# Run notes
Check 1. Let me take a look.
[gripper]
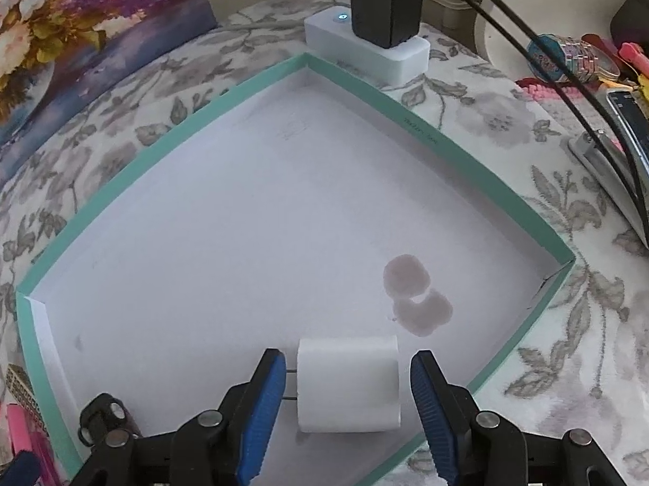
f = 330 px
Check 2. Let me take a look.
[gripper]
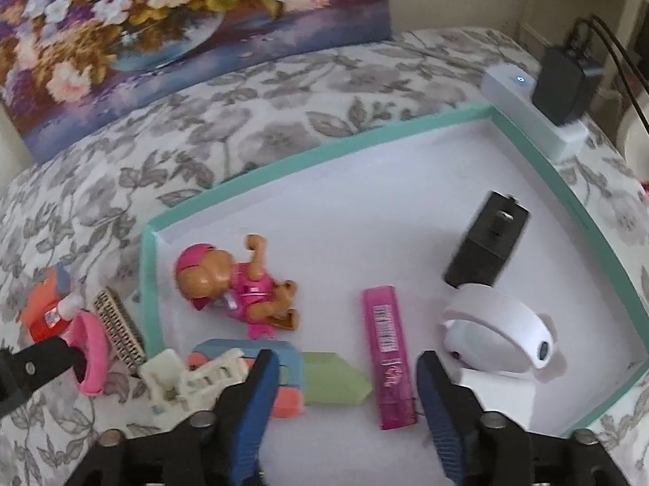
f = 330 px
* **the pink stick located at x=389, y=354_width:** 0.8 inches
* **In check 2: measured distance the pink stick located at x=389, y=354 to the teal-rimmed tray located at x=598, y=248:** 6.4 inches
